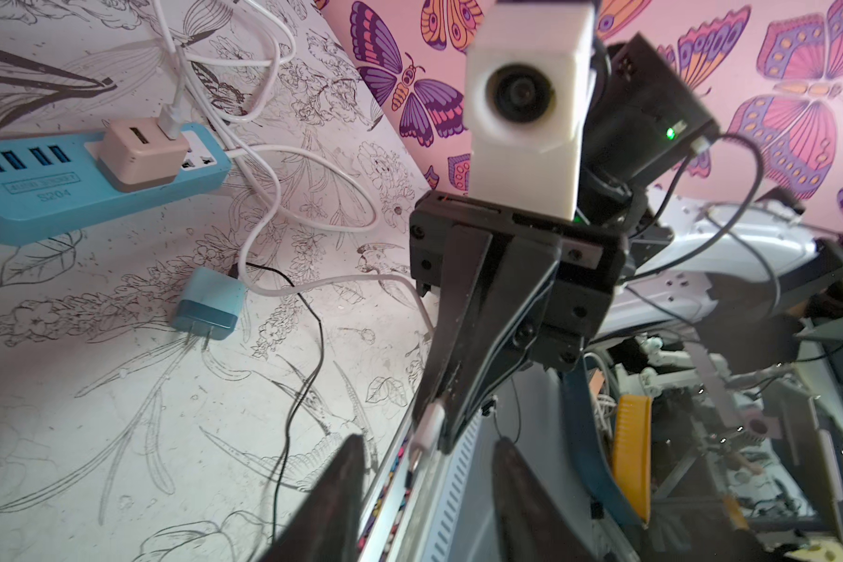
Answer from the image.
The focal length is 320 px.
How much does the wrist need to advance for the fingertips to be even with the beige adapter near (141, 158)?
6.3 inches
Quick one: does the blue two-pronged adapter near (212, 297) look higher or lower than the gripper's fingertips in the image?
Higher
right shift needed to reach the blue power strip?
No
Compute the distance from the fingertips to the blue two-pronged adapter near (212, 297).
9.4 inches
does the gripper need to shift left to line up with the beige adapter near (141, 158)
Yes
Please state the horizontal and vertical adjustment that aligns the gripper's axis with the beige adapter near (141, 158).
7.6 inches left, then 2.3 inches up
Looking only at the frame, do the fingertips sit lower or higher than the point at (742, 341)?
Lower
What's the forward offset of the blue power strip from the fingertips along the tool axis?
5.5 inches
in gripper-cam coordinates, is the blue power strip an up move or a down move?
Up
